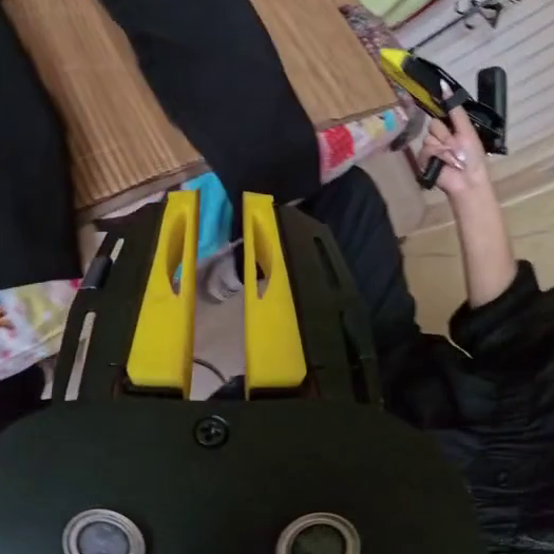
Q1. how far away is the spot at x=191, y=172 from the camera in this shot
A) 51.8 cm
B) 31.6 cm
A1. B) 31.6 cm

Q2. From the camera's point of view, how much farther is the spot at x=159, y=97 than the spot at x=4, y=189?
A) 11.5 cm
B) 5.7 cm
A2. A) 11.5 cm

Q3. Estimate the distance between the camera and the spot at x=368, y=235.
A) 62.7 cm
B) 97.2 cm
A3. A) 62.7 cm

